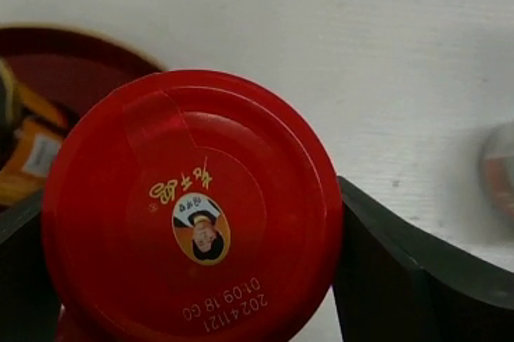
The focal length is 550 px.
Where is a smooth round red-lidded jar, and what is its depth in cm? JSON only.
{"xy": [193, 200], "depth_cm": 11.9}
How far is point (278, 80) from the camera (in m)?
0.324
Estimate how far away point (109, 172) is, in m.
0.121
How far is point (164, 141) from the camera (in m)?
0.122
